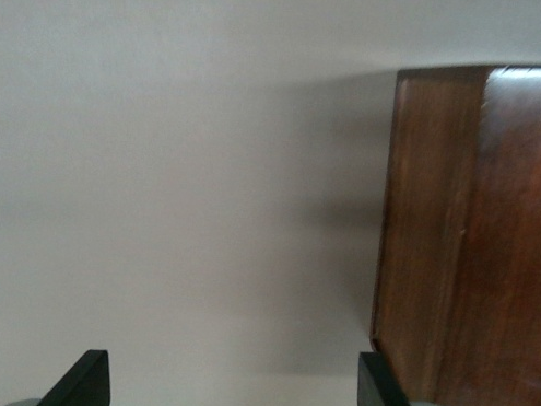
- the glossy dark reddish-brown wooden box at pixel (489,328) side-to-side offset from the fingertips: right by 186 mm
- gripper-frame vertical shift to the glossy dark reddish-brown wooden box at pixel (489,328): down by 40 mm
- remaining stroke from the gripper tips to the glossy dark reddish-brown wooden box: 157 mm
